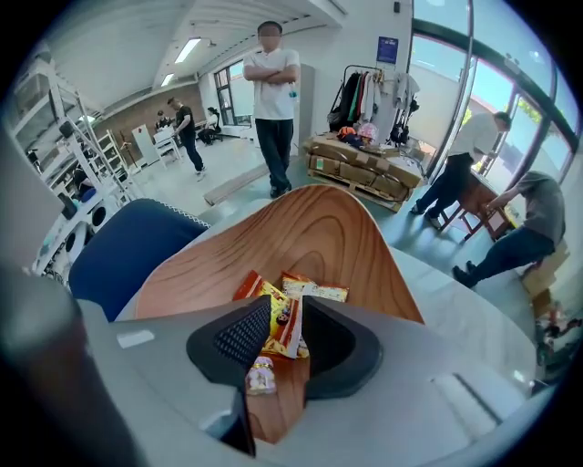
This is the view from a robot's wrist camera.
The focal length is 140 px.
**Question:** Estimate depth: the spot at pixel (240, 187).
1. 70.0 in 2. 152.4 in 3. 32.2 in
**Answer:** 1.

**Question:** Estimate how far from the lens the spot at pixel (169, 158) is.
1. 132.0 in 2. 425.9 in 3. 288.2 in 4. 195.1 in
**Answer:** 1.

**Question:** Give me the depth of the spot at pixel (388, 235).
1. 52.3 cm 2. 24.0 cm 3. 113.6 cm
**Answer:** 3.

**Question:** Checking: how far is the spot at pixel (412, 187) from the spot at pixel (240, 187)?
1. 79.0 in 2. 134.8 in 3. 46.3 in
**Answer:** 1.

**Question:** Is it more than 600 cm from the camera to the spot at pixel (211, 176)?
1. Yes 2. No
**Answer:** 2.

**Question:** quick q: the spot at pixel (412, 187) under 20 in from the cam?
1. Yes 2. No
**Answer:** 2.

